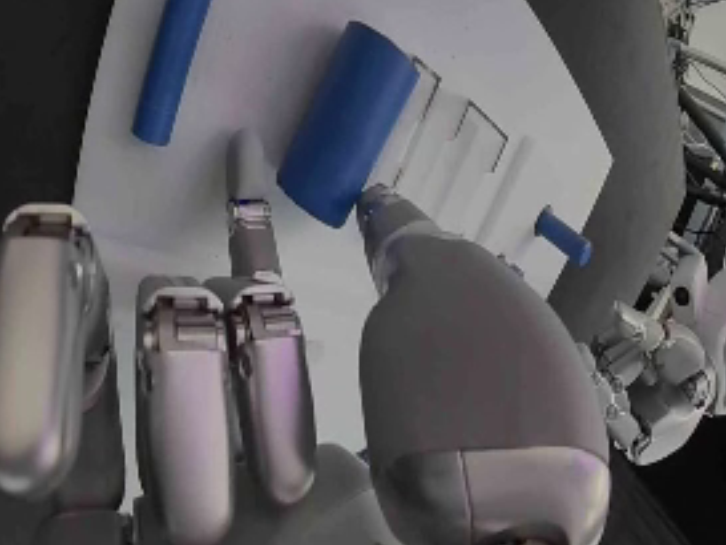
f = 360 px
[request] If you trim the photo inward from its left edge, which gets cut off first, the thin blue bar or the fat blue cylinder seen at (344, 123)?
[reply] the thin blue bar
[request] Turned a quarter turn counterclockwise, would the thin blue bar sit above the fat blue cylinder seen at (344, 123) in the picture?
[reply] no
